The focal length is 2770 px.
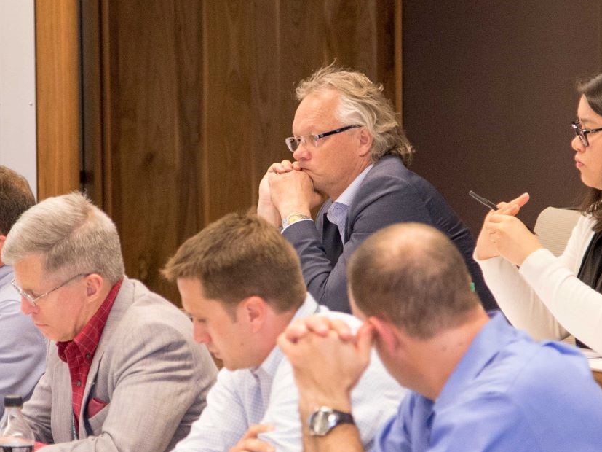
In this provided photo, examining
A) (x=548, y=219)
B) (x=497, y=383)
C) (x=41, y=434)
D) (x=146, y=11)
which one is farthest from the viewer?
(x=146, y=11)

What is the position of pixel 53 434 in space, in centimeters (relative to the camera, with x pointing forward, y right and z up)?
(566, -51, -43)

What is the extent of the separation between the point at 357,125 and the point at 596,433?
3.69m

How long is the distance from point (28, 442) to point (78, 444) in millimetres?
713

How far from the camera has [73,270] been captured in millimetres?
5311

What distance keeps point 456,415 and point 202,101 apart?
287 inches

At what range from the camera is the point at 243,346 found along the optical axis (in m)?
4.29

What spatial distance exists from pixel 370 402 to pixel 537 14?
234 inches

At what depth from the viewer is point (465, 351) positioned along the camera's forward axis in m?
3.46

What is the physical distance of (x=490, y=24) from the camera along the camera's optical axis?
10.5 m

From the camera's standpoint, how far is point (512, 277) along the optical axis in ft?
21.4

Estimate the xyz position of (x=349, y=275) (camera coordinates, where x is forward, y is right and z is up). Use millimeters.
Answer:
(3527, 61, -64)

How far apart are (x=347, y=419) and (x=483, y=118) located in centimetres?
720

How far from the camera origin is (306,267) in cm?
664

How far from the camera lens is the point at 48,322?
5326 mm

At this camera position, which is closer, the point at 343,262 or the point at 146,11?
the point at 343,262

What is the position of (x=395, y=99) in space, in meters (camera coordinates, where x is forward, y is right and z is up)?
(11.01, 0.38, 0.50)

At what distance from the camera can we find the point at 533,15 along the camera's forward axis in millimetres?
10055

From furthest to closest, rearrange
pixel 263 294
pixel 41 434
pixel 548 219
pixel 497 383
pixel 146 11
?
pixel 146 11
pixel 548 219
pixel 41 434
pixel 263 294
pixel 497 383

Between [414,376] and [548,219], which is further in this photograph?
[548,219]

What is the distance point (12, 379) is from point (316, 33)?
4.65 meters

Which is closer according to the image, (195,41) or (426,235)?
(426,235)

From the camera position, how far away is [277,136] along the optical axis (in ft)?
34.8
